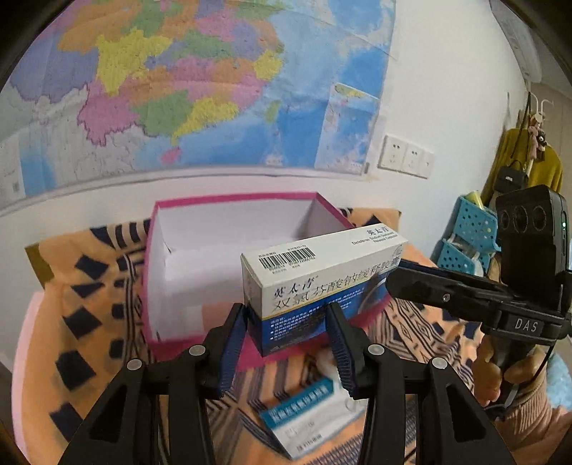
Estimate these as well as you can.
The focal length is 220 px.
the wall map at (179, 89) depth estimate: 24 centimeters
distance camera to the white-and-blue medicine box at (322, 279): 11 centimeters
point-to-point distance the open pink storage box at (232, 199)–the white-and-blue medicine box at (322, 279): 28 centimeters
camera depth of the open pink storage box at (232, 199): 35 centimeters
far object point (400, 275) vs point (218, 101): Point (218, 101)
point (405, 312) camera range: 35 centimeters
